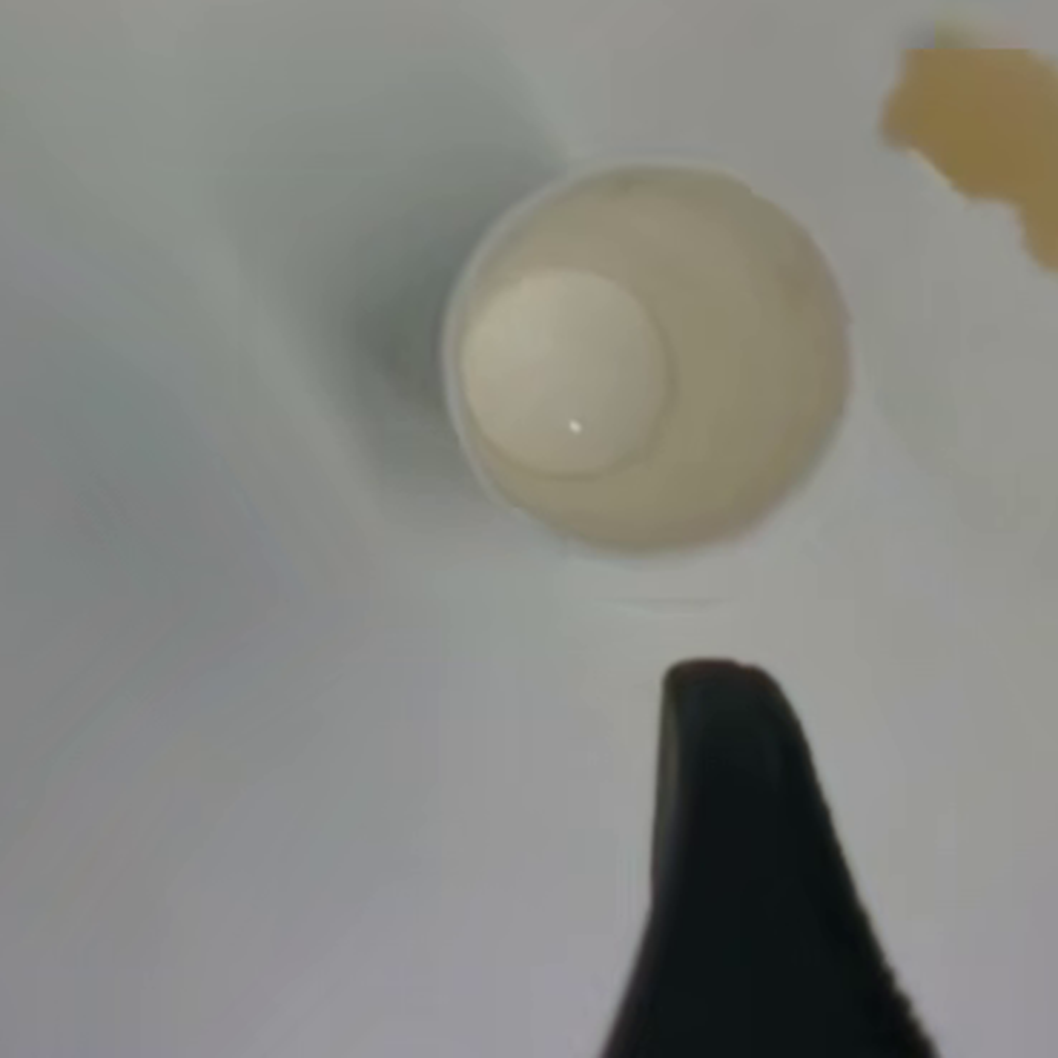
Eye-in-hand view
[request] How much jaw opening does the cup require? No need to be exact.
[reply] 115 millimeters
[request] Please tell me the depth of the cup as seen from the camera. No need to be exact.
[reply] 496 millimeters
